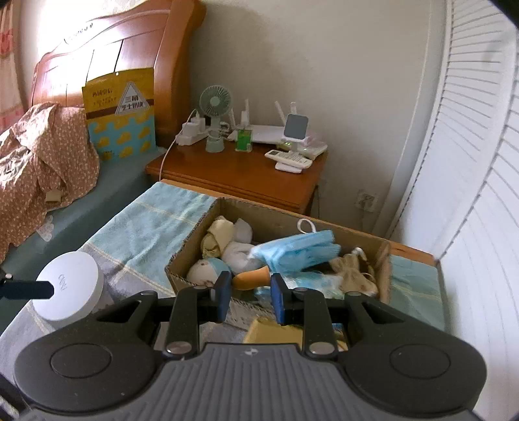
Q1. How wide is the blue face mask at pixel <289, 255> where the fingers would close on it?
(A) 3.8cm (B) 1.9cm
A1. (A) 3.8cm

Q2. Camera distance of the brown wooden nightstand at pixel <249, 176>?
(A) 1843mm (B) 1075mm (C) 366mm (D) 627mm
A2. (D) 627mm

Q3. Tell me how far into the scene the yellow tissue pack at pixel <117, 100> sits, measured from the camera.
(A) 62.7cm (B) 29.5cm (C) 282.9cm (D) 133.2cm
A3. (A) 62.7cm

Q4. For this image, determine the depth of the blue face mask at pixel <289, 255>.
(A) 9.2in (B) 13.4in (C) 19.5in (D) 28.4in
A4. (A) 9.2in

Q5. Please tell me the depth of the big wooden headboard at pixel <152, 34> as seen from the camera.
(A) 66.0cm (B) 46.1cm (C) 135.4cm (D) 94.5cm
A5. (A) 66.0cm

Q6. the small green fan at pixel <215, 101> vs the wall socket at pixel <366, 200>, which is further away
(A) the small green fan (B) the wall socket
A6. (B) the wall socket

